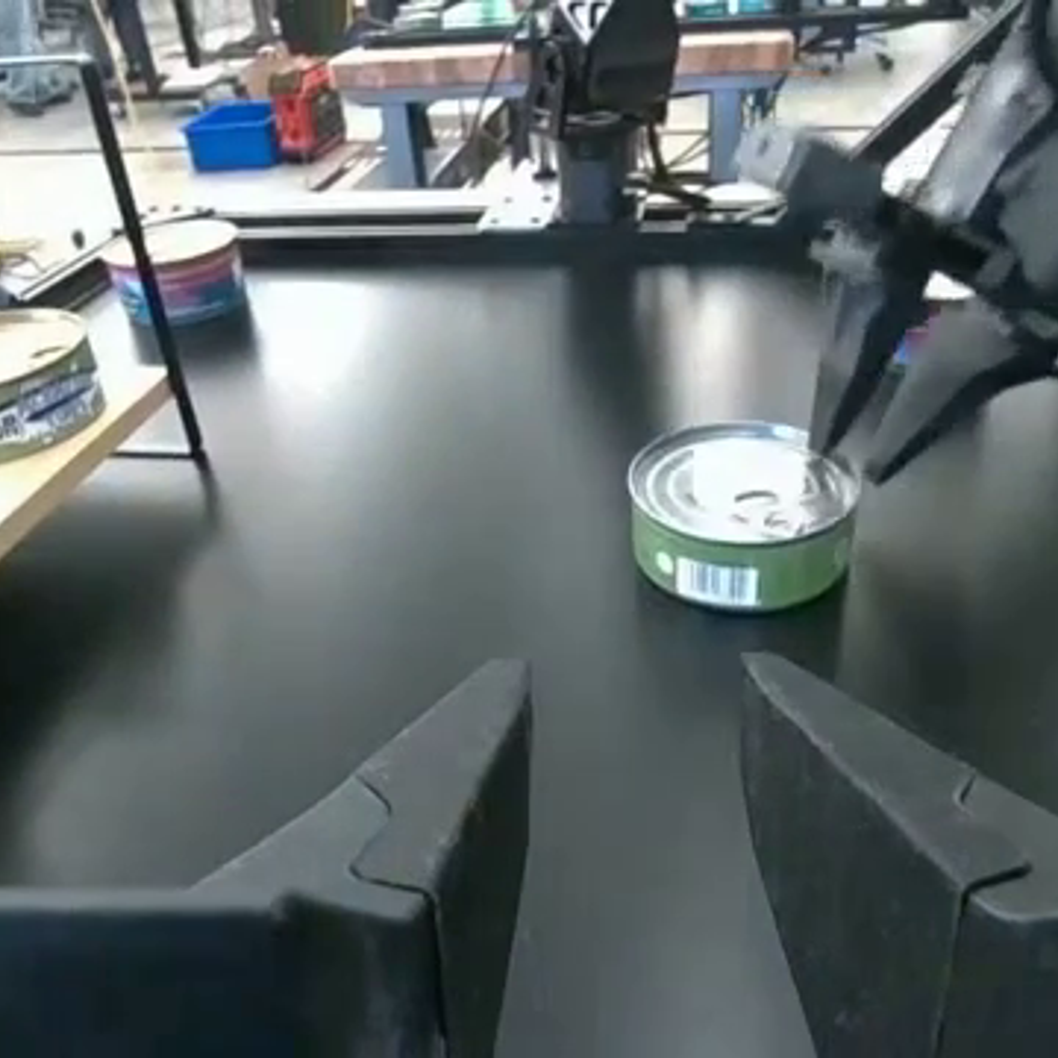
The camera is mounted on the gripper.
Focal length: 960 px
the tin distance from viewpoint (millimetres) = 353
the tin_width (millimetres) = 82
